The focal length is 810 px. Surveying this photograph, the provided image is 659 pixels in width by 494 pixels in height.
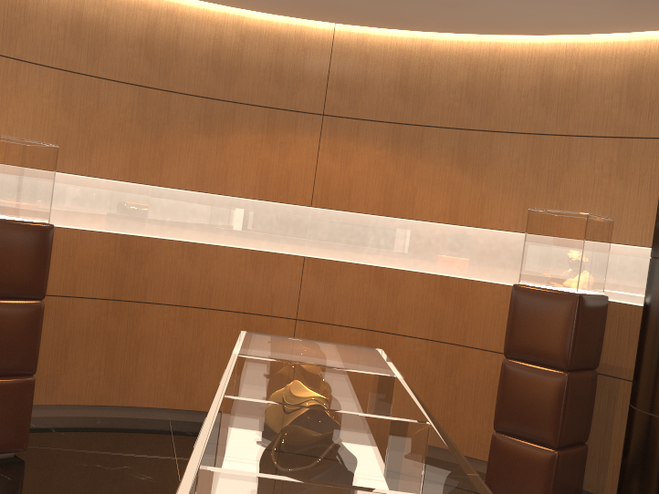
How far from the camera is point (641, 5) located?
16.8 ft

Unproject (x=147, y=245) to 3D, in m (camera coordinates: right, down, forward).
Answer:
(-1.42, -0.01, 6.25)

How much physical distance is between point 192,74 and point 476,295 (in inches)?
110

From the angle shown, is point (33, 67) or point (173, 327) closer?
point (33, 67)

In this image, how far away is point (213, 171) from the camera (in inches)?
252

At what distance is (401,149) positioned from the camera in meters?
6.47

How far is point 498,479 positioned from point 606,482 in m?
0.92

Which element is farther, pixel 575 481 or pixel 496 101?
pixel 496 101

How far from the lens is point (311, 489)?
58.0 inches

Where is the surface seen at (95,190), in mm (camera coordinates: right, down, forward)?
(-1773, -432, 6031)

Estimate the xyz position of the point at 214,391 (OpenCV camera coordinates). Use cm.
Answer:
(-92, 117, 649)

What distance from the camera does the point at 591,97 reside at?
596cm

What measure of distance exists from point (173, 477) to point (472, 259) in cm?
277

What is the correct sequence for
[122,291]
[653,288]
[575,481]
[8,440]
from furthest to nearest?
[122,291], [575,481], [8,440], [653,288]

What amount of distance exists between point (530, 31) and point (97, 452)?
4.27 meters

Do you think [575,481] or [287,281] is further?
[287,281]

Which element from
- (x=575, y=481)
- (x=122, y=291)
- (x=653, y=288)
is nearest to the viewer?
(x=653, y=288)

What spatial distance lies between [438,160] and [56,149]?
9.61ft

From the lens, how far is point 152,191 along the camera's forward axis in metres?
6.24

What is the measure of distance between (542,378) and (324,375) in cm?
291

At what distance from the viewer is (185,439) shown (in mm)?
5971

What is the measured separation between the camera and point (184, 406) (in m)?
6.44

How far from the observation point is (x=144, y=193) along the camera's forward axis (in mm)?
6213
